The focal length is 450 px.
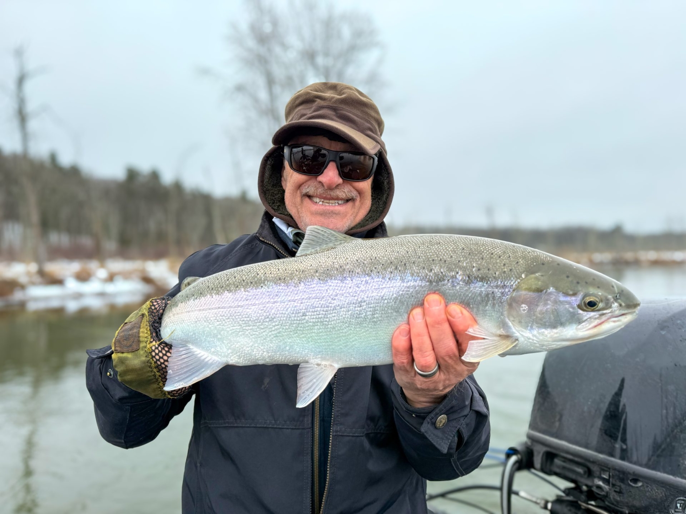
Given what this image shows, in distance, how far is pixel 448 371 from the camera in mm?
2018

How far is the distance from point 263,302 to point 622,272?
41637mm

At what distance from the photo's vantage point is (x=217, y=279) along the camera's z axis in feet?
7.48

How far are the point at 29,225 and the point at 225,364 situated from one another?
4881 cm

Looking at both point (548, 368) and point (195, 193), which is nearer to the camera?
point (548, 368)

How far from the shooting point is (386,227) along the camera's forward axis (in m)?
3.02

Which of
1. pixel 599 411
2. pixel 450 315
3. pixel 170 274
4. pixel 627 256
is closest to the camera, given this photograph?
pixel 450 315

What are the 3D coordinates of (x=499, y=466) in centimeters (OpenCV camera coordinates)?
(180, 241, 522)

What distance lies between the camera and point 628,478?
2283mm

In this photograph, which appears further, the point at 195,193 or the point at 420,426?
the point at 195,193

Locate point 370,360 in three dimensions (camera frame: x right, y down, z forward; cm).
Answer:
(13, 48, 208)

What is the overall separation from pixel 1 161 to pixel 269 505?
5997 cm

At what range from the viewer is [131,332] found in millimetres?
2229

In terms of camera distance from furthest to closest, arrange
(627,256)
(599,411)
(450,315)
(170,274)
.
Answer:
(627,256) > (170,274) > (599,411) > (450,315)

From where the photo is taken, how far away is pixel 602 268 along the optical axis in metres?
43.6

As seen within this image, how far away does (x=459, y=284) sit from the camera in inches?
82.0

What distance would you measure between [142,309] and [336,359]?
1089 millimetres

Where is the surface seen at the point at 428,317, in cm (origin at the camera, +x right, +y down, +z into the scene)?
(38, 26, 198)

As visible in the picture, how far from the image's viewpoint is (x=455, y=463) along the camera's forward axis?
221 cm

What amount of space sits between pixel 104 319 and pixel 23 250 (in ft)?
106

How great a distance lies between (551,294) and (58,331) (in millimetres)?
13361

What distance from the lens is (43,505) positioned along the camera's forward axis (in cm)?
441

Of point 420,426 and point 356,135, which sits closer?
point 420,426
